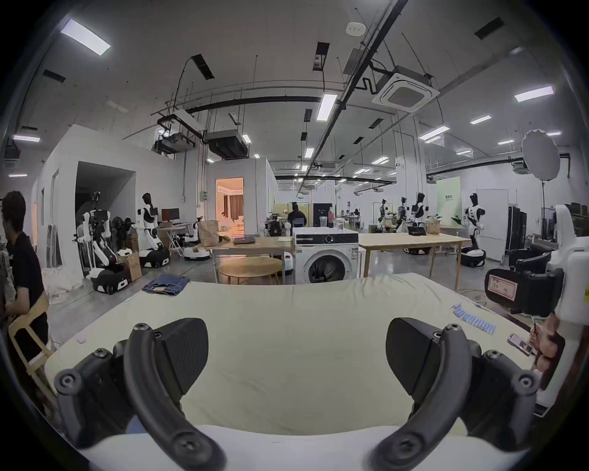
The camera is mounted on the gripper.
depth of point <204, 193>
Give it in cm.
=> 577.9 centimeters
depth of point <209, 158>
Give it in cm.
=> 587.1 centimeters
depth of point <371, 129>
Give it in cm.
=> 691.8 centimeters
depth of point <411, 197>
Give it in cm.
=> 553.9 centimeters
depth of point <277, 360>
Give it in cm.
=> 46.5 centimeters
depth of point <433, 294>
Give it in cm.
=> 78.0 centimeters
